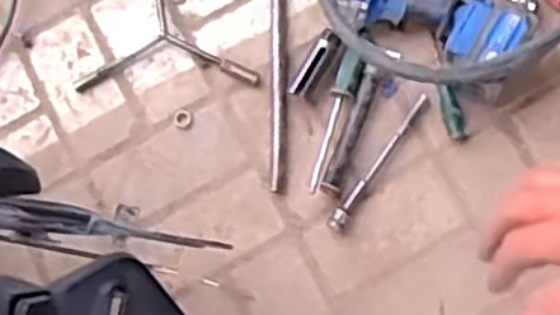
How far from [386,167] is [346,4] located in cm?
20.7

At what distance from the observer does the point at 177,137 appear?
3.454 ft

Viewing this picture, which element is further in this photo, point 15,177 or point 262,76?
point 262,76

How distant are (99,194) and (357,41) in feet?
1.227

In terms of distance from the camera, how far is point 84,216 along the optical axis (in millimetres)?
769

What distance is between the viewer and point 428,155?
1032 millimetres

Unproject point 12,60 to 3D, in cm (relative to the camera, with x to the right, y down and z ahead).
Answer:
(-35.1, -12.7, 109.4)

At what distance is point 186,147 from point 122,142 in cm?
8.0

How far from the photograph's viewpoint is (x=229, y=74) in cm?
106.6

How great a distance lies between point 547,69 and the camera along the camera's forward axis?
1040 mm

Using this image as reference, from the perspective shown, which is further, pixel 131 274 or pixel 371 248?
pixel 371 248

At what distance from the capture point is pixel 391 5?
103.2 cm

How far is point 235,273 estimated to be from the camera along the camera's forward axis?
101.0 cm

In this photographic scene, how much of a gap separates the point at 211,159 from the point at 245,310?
19.3cm

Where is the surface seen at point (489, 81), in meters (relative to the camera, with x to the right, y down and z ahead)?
(0.241, -0.087, 0.951)

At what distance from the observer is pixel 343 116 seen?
3.418 feet

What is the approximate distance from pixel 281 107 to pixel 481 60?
260mm

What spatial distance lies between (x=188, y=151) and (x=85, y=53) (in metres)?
0.188

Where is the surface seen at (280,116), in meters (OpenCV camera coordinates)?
(0.000, -0.053, 1.056)

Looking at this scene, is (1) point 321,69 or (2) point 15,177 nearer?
(2) point 15,177

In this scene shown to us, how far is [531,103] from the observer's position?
3.377 feet
